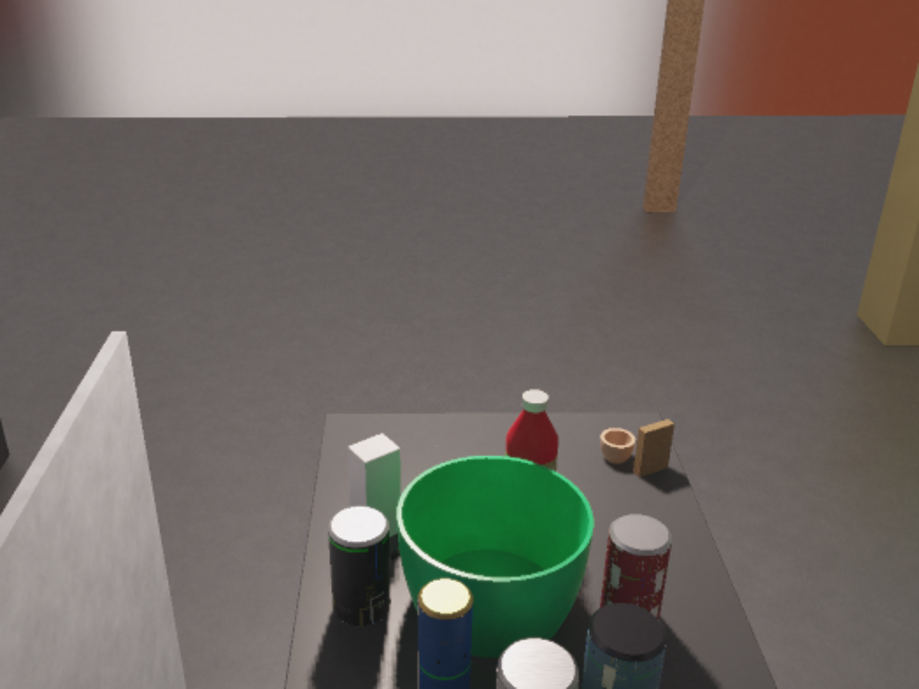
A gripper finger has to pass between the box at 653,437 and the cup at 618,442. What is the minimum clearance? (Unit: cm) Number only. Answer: 1.5
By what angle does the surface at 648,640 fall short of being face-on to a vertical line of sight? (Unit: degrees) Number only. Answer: 1
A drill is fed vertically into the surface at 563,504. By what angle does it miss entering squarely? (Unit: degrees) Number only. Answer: 87
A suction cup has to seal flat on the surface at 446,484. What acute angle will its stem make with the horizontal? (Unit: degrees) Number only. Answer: 3
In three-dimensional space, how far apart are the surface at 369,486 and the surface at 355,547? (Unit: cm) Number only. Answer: 14.1
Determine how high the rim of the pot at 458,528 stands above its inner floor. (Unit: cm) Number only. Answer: 12.4
